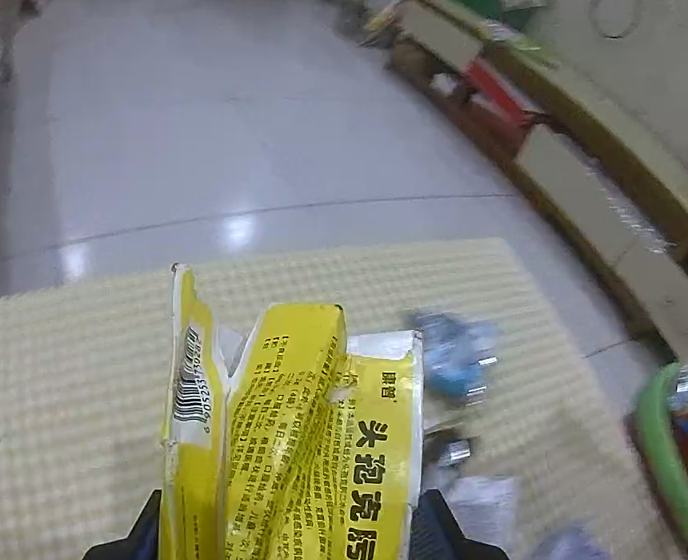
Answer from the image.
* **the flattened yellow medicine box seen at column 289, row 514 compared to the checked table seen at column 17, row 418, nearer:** flattened yellow medicine box
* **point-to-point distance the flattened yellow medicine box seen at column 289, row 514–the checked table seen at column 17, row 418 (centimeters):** 23.7
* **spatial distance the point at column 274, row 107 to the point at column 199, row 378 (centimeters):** 155.3
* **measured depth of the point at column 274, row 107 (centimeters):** 153.1
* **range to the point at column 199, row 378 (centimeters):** 10.7
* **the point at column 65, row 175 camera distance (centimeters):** 107.6
